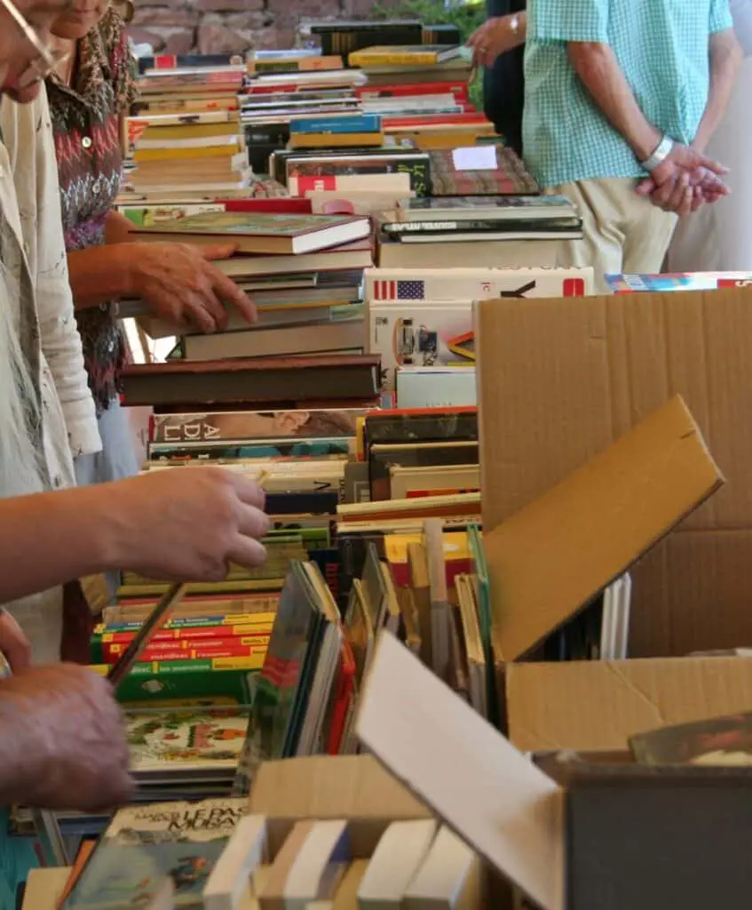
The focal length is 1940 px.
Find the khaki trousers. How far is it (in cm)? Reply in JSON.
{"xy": [615, 229], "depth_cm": 331.6}
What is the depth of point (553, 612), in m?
1.734
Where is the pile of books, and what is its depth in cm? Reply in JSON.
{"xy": [280, 281], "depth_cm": 256.6}
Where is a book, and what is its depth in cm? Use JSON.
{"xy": [253, 380], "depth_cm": 243.5}
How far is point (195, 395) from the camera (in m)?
2.443
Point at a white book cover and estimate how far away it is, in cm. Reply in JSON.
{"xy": [476, 283], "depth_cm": 247.2}
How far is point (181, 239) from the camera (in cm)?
261.8
